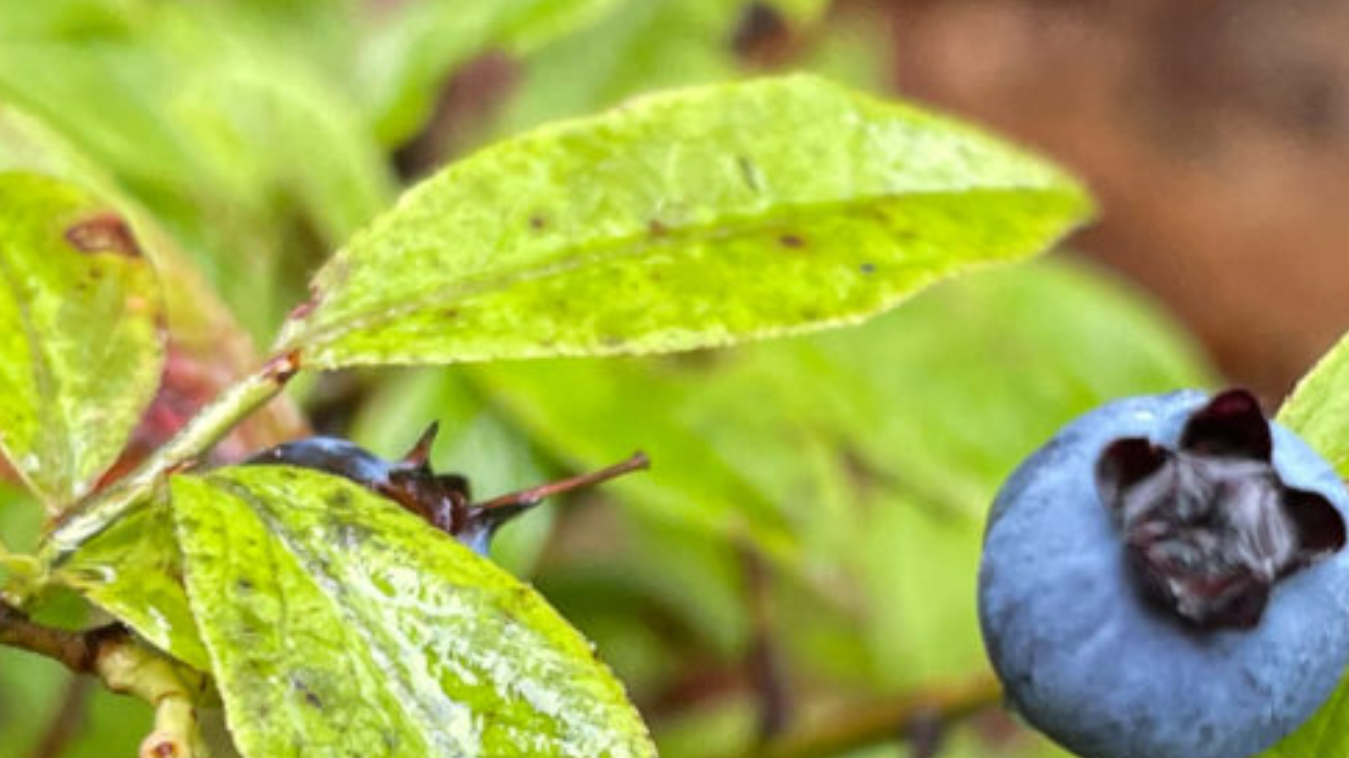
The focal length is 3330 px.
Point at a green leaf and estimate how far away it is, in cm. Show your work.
Location: (684, 231)
Opposite edges: (284, 334), (1064, 176)
Span in pixels = √((1064 − 284)² + (334 − 176)²) = 796 px
Actual span ≈ 1.9 cm
Distance = focal length × actual span ÷ span in pixels = 3330 × 1.9 ÷ 796 = 7.9 cm
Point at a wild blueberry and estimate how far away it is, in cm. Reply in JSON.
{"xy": [1172, 584], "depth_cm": 7.1}
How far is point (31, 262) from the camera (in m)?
0.083
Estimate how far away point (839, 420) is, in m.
0.110
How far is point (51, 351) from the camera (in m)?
0.081
